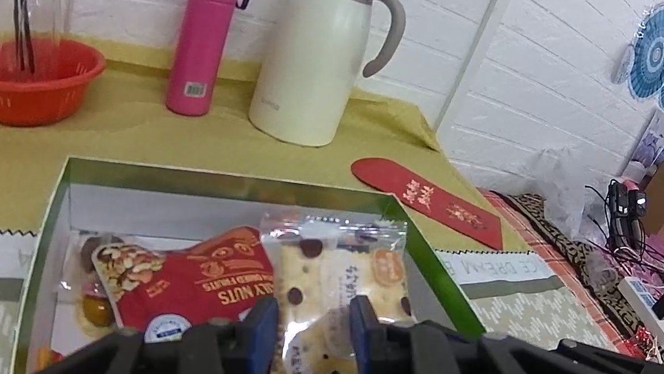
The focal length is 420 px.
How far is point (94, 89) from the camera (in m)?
0.49
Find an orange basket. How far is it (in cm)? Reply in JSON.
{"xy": [37, 88], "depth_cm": 34.0}
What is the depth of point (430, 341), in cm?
9.2
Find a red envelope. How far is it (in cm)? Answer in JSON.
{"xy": [426, 203], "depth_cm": 54.9}
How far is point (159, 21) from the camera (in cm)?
51.8
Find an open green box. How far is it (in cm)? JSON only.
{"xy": [438, 274], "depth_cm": 31.7}
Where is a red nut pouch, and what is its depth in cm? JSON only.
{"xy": [199, 285], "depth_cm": 23.1}
